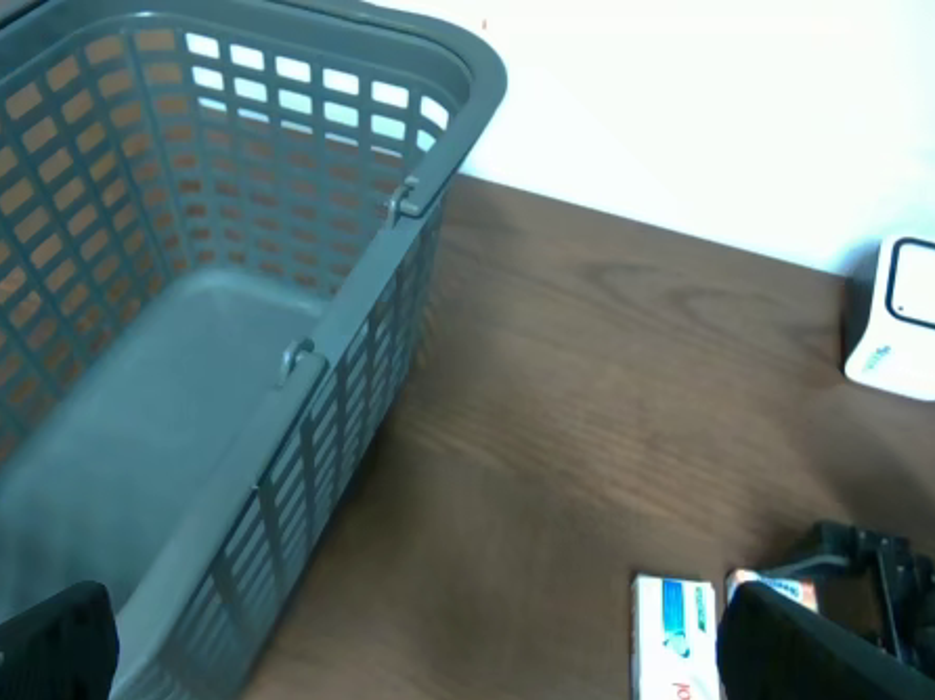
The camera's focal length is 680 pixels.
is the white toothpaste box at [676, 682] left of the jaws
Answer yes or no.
No
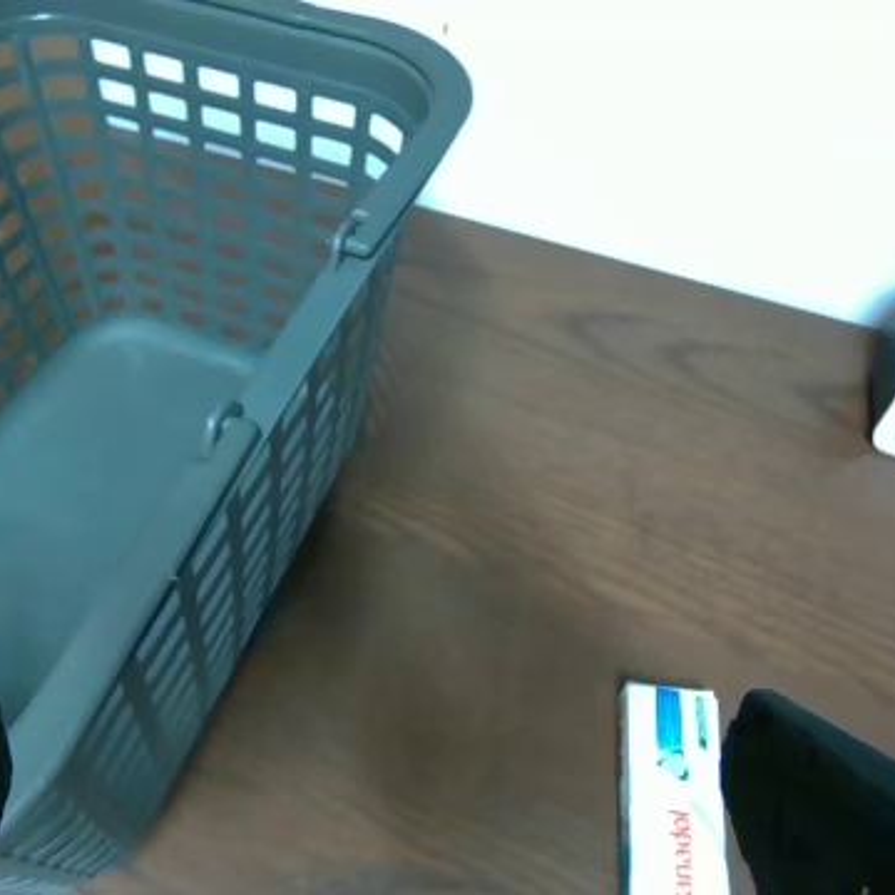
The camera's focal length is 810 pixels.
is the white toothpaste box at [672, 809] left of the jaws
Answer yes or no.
No
